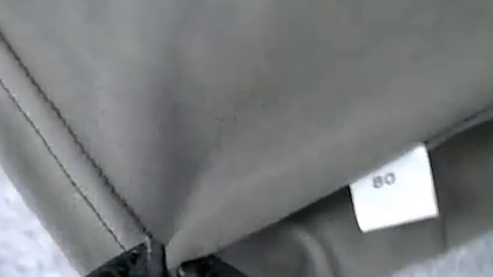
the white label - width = 2.1 centimetres.
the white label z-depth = 14.2 centimetres.
